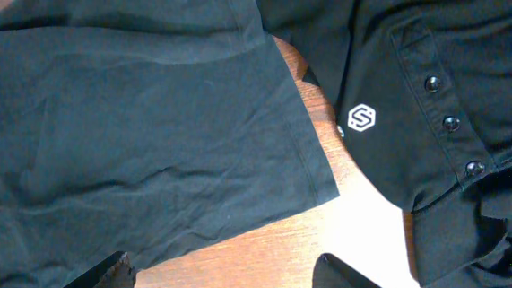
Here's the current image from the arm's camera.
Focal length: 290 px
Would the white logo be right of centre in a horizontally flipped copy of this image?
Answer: no
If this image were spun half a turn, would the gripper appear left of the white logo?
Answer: no
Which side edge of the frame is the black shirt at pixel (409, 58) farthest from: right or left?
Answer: left
